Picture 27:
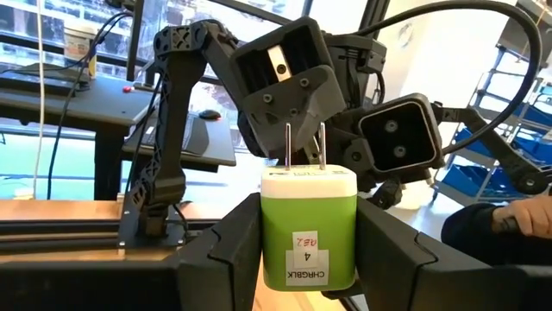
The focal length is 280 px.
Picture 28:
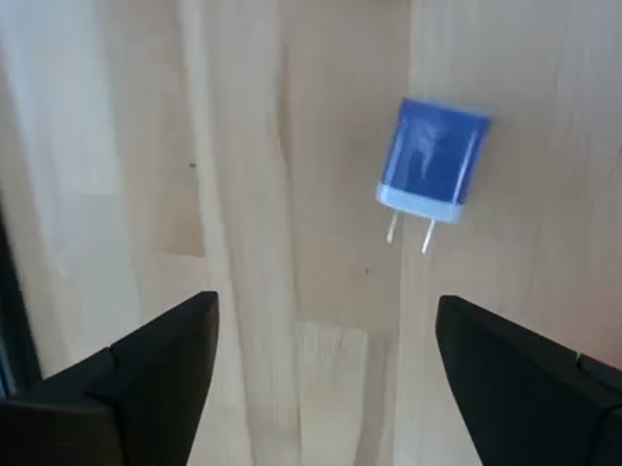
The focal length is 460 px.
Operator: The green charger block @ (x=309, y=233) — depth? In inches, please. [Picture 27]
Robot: about 3.5 inches
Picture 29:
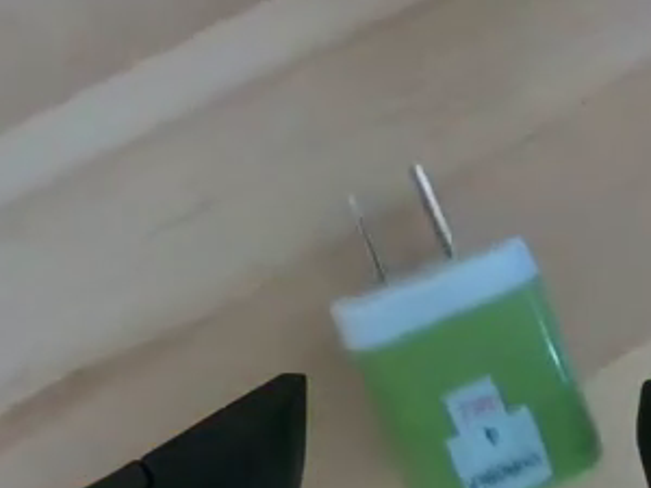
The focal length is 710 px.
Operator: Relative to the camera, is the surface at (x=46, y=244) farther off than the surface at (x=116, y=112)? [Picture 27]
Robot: no
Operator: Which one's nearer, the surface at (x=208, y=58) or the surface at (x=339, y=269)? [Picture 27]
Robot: the surface at (x=339, y=269)
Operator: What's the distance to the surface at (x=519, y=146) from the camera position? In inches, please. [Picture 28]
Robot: about 6.2 inches
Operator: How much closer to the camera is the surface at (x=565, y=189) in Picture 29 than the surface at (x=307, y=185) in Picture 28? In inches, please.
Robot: 2.1 inches
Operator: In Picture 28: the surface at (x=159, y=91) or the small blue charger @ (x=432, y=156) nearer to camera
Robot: the small blue charger @ (x=432, y=156)
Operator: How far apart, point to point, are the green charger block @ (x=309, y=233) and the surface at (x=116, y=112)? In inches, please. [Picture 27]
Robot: about 36.5 inches
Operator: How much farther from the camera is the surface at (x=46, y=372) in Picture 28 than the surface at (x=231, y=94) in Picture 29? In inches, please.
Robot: 6.3 inches
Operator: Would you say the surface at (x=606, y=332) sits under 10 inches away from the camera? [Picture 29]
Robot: yes
